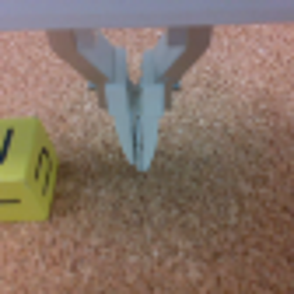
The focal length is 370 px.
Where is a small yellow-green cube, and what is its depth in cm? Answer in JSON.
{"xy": [29, 162], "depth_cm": 15.4}
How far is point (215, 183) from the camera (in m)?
0.179
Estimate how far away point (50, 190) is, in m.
0.177
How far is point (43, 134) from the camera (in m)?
0.172
